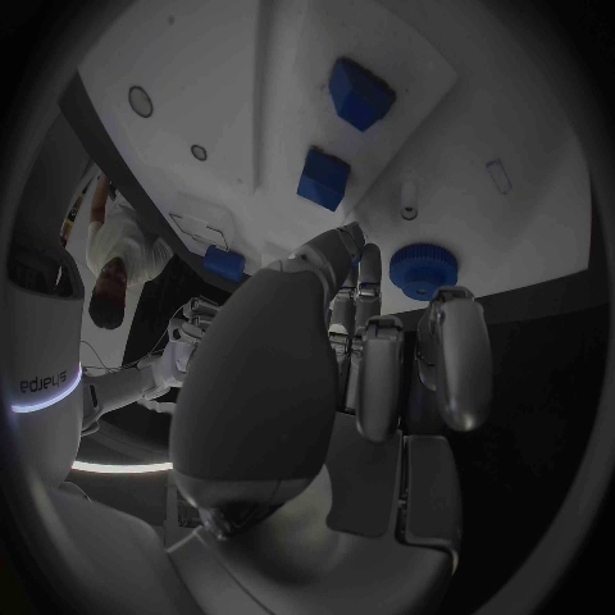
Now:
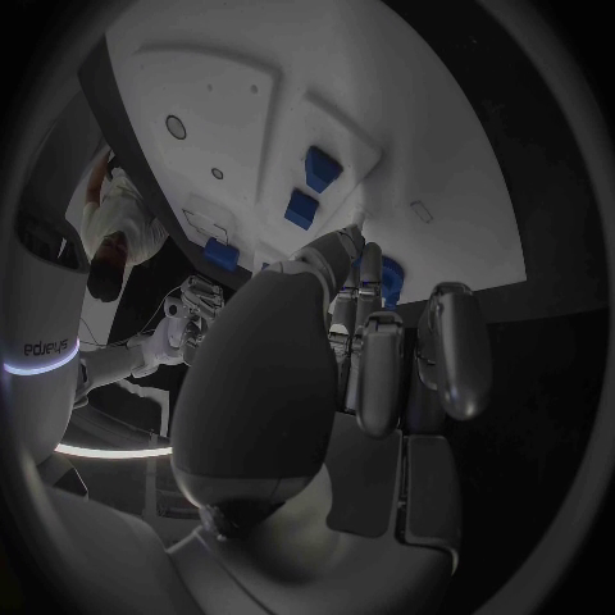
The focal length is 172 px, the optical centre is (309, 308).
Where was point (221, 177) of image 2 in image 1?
[204, 157]
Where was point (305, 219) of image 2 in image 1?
[332, 193]
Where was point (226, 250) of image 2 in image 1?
[228, 258]
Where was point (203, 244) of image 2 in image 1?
[203, 253]
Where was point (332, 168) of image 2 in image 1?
[377, 95]
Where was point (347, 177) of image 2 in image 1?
[402, 113]
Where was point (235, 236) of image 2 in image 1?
[235, 239]
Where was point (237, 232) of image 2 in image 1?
[238, 234]
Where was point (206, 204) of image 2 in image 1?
[196, 203]
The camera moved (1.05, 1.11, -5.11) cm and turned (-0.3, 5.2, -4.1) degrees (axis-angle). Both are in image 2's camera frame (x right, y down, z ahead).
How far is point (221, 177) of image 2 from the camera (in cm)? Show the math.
In image 1: (204, 157)
Lens distortion: too large to triangulate
Estimated depth ≈ 12.8 cm
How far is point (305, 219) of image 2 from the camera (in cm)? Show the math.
In image 1: (332, 193)
Lens distortion: too large to triangulate
Estimated depth ≈ 12.3 cm
